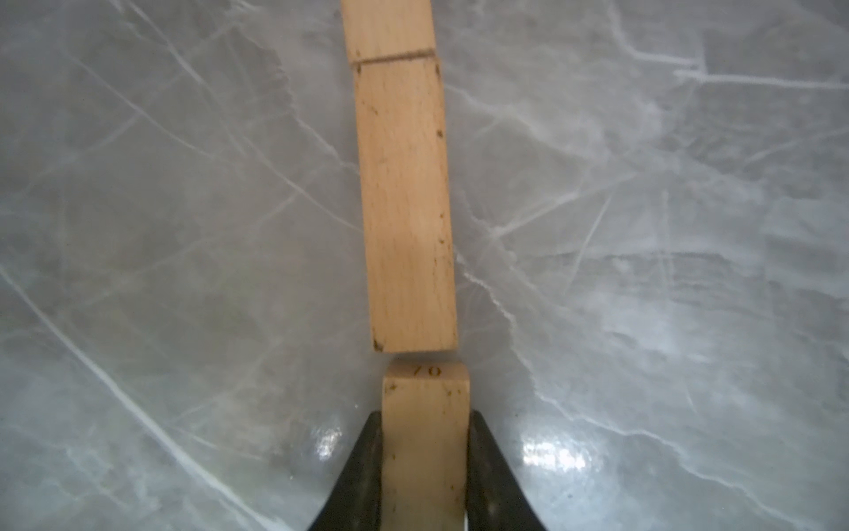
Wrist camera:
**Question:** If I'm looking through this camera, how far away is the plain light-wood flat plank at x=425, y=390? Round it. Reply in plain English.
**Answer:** Maybe 8 cm.

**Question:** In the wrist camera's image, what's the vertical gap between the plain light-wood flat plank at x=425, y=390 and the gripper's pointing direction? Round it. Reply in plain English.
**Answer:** Estimate: 2 cm up.

